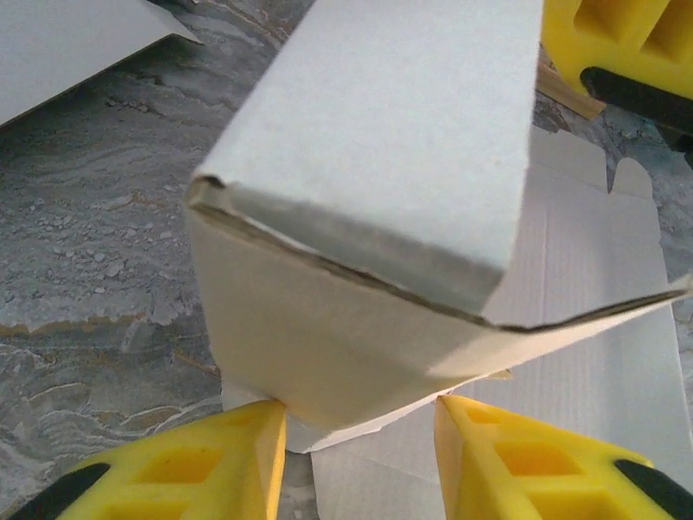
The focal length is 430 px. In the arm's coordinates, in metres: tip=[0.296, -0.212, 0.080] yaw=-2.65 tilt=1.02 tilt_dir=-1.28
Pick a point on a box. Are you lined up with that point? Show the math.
Box: pixel (368, 217)
Spot straight below the gripper: (357, 420)
Error right in the picture ≈ -0.017 m (as if seen from straight overhead; perspective puts the point's pixel right of the landing spot)
Error up in the picture ≈ 0.008 m
Picture right, in the arm's axes = (cos(yaw), sin(yaw)) = (cos(-2.65), sin(-2.65)) = (-0.882, -0.472)
Picture up, in the arm's axes = (-sin(yaw), cos(yaw)) = (0.472, -0.882)
Move = error right × picture right + error up × picture up = -0.017 × (-0.882, -0.472) + 0.008 × (0.472, -0.882) = (0.019, 0.001) m
Goal = tip + move = (0.296, -0.212) + (0.019, 0.001) = (0.315, -0.211) m
Distance to move = √(0.019² + 0.001²) = 0.019 m
Lined up (within 0.02 m)? 0.019 < 0.02, so yes
